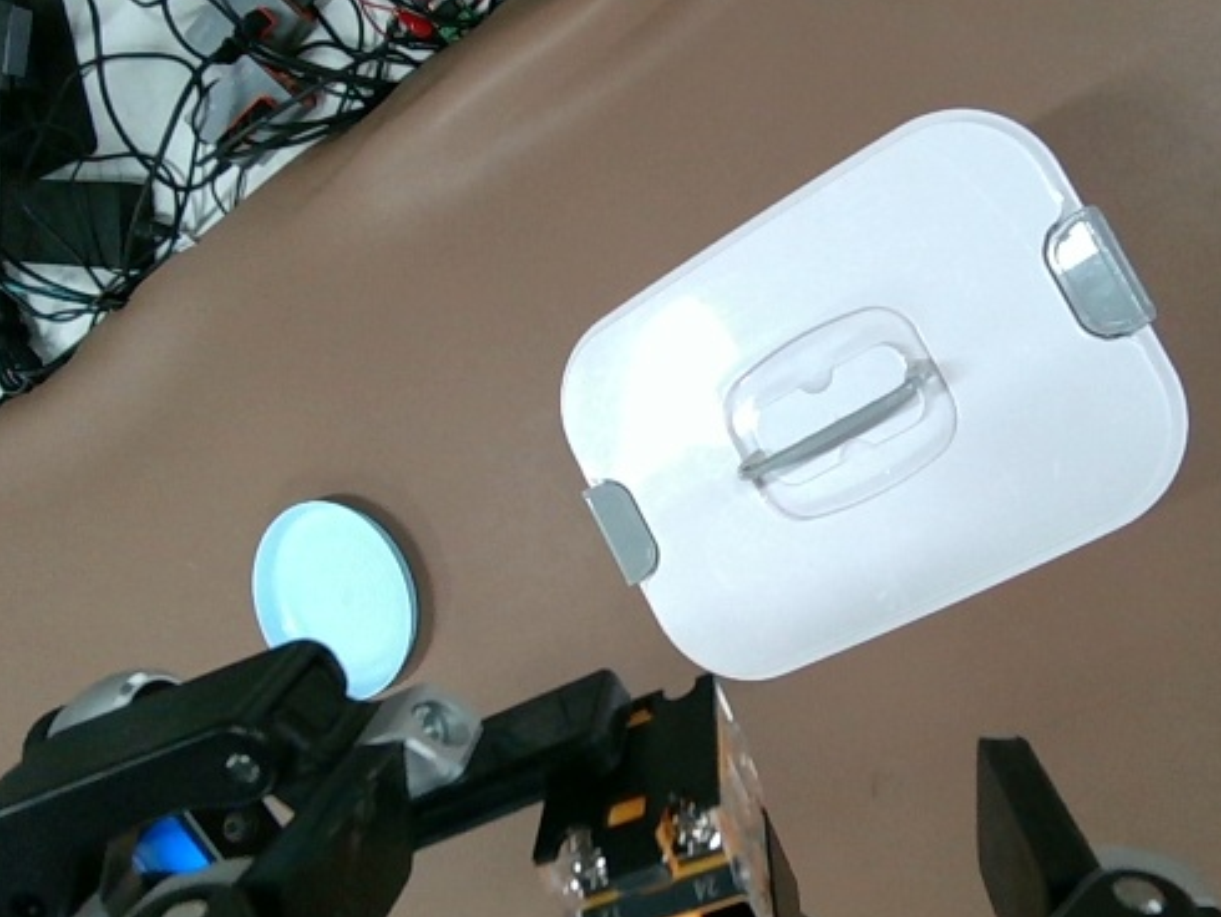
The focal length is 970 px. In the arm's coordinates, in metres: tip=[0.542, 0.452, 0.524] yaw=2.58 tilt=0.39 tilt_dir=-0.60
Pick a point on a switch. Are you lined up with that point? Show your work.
Switch: at (674, 868)
Spot straight below the gripper: (692, 758)
Error right in the image ≈ 0.015 m
Error up in the image ≈ 0.003 m
Image right, in the arm's axes = (cos(yaw), sin(yaw)) = (cos(2.58), sin(2.58)) = (-0.846, 0.533)
Image up, in the arm's axes = (-sin(yaw), cos(yaw)) = (-0.533, -0.846)
Move = error right × image right + error up × image up = 0.015 × (-0.846, 0.533) + 0.003 × (-0.533, -0.846) = (-0.014, 0.005) m
Target = tip + move = (0.542, 0.452) + (-0.014, 0.005) = (0.528, 0.457) m
Distance to move = √((-0.014)² + 0.005²) = 0.015 m
Lined up (within 0.02 m)? 0.015 < 0.02, so yes
